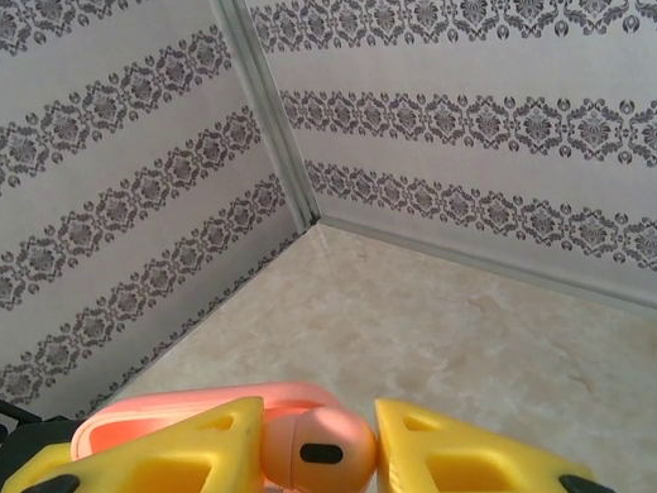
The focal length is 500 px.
Comparing the spot at pixel [500, 479] with the spot at pixel [465, 400], the object at greater depth is the spot at pixel [465, 400].
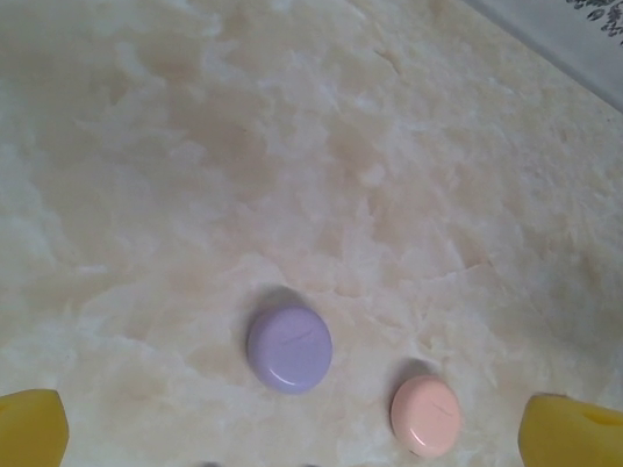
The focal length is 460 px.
Comparing the spot at pixel [442, 282] with the spot at pixel [412, 5], the object at greater depth is the spot at pixel [412, 5].
